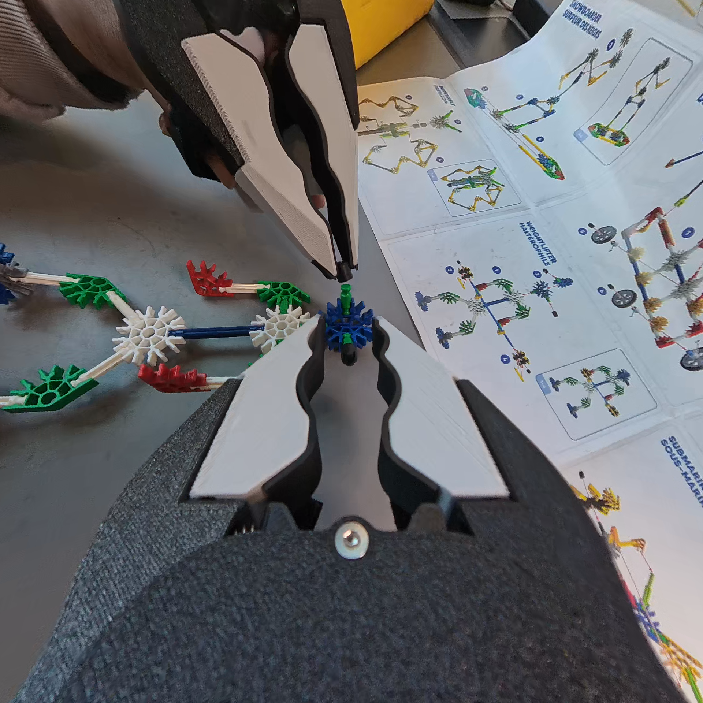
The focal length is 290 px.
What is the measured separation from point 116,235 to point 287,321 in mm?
146

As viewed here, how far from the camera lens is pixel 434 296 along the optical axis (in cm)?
21.6

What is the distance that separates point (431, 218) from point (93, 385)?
0.836 feet

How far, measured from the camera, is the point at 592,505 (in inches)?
6.83

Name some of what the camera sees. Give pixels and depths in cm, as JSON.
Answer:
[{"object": "blue snowflake connector", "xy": [348, 323], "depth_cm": 17.2}, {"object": "short green rod", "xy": [345, 296], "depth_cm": 16.5}, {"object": "grey table", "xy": [95, 213], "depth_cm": 21.4}, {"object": "yellow container", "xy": [380, 26], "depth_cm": 29.5}, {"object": "small black cap", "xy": [344, 272], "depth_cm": 16.2}, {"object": "blue rod", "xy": [213, 331], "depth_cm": 17.3}]

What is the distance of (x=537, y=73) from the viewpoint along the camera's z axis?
0.973 ft

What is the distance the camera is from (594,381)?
0.20 m

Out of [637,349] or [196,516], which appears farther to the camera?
[637,349]

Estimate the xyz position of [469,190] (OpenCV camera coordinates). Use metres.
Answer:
(0.103, -0.141, 0.257)

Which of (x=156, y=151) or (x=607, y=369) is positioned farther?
(x=156, y=151)

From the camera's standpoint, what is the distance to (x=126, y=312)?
0.17 meters

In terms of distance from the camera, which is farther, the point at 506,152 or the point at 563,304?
the point at 506,152

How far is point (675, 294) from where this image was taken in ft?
0.69

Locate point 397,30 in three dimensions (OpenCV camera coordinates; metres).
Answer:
(0.050, -0.352, 0.323)

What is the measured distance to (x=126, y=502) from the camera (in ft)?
0.20

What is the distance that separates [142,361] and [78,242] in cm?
11.0

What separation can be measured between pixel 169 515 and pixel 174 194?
249 mm

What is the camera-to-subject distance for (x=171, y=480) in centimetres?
6.5
